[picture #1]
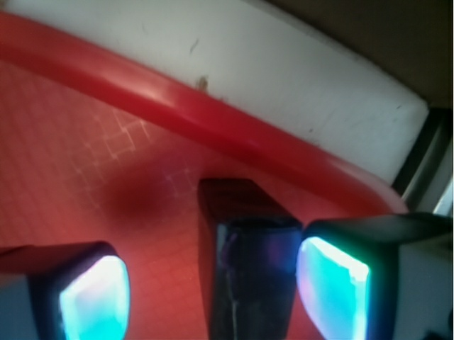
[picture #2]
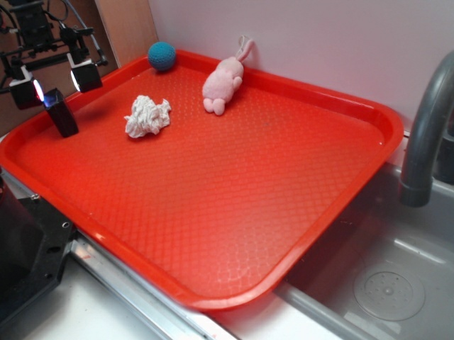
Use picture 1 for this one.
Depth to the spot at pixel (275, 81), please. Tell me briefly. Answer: Somewhere near 110 mm.
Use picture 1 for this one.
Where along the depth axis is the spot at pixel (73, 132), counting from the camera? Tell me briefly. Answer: Maybe 103 mm.
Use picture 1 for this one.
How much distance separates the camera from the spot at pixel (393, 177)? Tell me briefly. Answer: I'd estimate 126 mm.
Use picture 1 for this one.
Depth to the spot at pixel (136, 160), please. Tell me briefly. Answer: About 108 mm from the camera.
